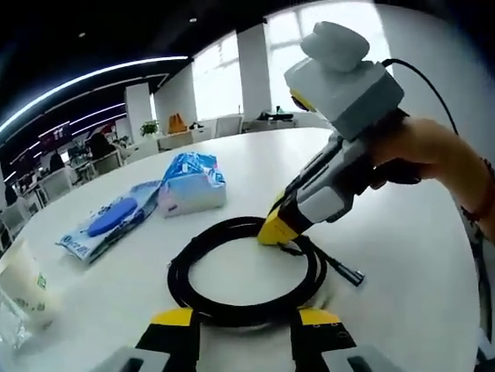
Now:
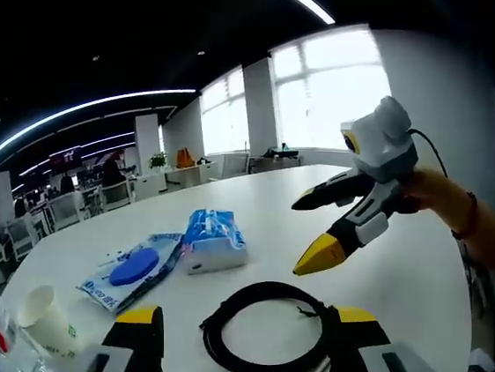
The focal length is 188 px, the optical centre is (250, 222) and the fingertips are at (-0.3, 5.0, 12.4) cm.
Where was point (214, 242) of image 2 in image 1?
[190, 179]
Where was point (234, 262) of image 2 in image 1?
[212, 202]
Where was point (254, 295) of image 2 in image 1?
[229, 233]
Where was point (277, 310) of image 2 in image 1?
[255, 247]
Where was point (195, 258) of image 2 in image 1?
[170, 198]
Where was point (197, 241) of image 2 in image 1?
[172, 178]
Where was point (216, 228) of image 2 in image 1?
[192, 167]
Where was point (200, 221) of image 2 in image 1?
[179, 163]
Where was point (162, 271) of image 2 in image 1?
[138, 216]
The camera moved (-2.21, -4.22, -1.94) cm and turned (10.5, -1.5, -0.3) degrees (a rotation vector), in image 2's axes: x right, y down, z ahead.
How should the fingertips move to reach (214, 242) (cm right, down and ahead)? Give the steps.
In image 1: (190, 179)
Lens distortion: too large to triangulate
Depth by eye ~ 27.1 cm
Right of the camera = (x - centre x) * depth / focal length = (214 - 250) * 27.1 / 188 = -5.2 cm
Down from the camera = (y - centre y) * depth / focal length = (242 - 222) * 27.1 / 188 = 2.9 cm
From the fingertips = (right, down, depth) - fingertips = (-5.2, 2.9, 27.1) - (-0.3, 5.0, 12.4) = (-4.9, -2.1, 14.7) cm
Is that point where the fingertips would close? no
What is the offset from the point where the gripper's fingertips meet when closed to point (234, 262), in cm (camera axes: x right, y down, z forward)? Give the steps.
In image 1: (212, 202)
Lens distortion: small
Corrected for the turn = (212, 202) rotated by (-10.5, 1.5, 0.3) degrees = (217, 236)
Parallax in y = 236 - 262 = -26 px
Pixels from centre = 236 - 222 = 14 px
Depth = (focal length * move down - pixels from centre * move ahead) / parallax = (188 * (-4.22) - 14 * (-1.94)) / (-26) = (-793.36 - (-27.16)) / (-26) = -766.2 / (-26) = 29.5 cm
Right of the camera = (x - centre x) * depth / focal length = (234 - 250) * 29.5 / 188 = -2.5 cm
Down from the camera = (y - centre y) * depth / focal length = (262 - 222) * 29.5 / 188 = 6.3 cm
From the fingertips = (right, down, depth) - fingertips = (-2.5, 6.3, 29.5) - (-0.3, 5.0, 12.4) = (-2.2, 1.3, 17.1) cm
Is that point where the fingertips would close? no
